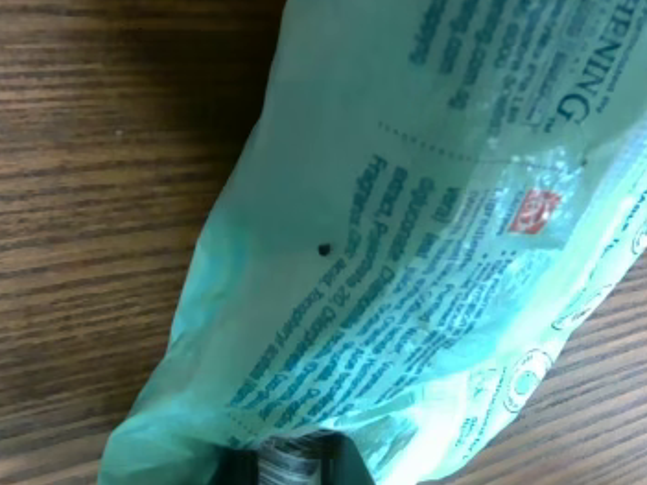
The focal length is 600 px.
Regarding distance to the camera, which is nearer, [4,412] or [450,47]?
[450,47]

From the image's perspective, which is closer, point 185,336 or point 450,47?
point 450,47

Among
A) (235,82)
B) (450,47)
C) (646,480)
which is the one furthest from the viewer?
(646,480)

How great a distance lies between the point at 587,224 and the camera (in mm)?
72

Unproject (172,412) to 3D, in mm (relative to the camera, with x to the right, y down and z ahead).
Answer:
(-21, 23, 81)

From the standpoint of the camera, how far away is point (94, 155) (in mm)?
74

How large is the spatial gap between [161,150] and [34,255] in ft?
0.070

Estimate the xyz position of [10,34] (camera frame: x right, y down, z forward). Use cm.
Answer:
(-3.4, -2.3, 6.3)

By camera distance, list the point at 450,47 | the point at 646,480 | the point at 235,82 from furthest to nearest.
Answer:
the point at 646,480, the point at 235,82, the point at 450,47

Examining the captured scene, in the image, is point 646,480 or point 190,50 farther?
point 646,480

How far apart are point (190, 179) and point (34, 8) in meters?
0.028

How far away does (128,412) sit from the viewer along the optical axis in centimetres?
9.3

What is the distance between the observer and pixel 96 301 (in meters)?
0.082

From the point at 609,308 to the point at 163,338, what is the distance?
0.117m

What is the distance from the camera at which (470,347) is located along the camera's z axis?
79 millimetres

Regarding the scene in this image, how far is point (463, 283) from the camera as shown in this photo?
70mm

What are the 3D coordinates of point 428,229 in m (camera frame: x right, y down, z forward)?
(0.011, -0.001, 0.065)

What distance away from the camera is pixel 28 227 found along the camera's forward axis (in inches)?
2.88

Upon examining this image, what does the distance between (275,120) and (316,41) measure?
0.41 inches

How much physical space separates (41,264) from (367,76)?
48mm

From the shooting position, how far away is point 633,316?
0.537 ft

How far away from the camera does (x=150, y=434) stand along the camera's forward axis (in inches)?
3.29
